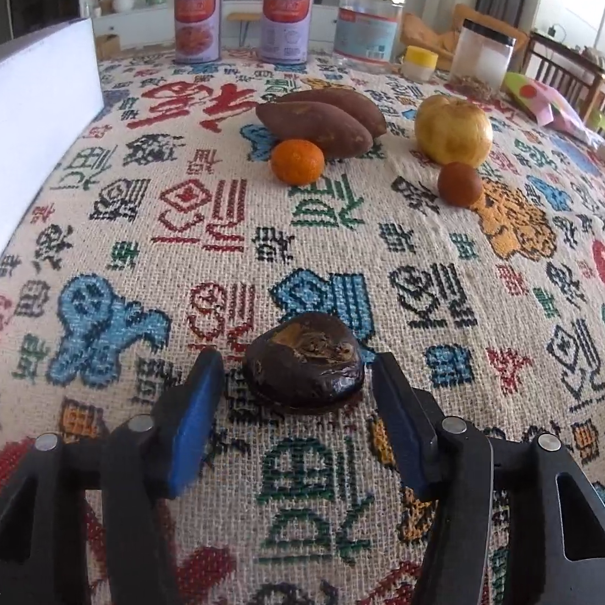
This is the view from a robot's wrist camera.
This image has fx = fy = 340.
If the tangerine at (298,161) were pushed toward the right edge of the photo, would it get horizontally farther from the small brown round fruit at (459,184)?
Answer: no
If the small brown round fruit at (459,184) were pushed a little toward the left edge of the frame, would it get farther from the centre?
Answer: no
